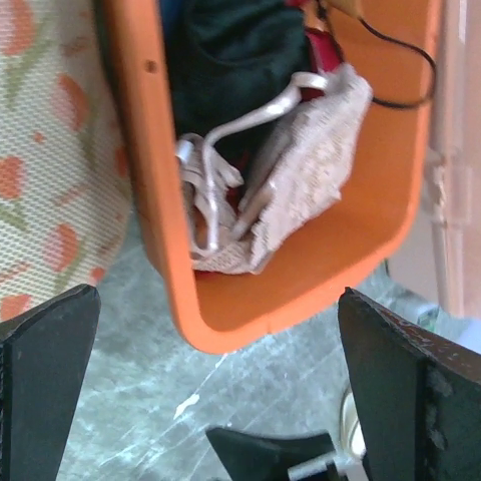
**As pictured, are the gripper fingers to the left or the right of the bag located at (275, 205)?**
Left.

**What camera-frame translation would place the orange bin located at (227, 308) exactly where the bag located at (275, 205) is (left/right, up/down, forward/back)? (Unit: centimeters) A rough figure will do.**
3 cm to the right / 7 cm up / 3 cm back.

